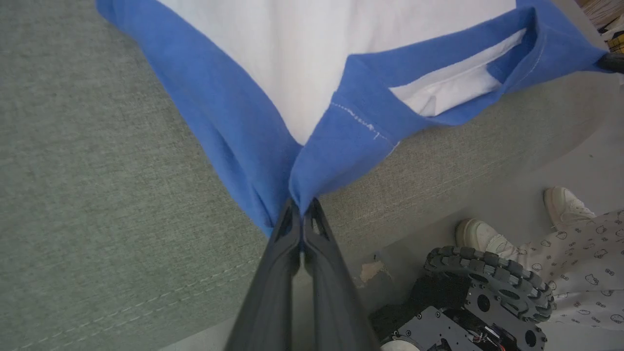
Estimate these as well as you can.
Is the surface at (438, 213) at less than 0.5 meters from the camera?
yes
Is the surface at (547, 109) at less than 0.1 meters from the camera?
no
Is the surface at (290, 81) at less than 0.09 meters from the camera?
no
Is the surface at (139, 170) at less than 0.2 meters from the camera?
yes
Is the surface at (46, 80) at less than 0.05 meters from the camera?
no
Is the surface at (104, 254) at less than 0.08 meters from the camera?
no
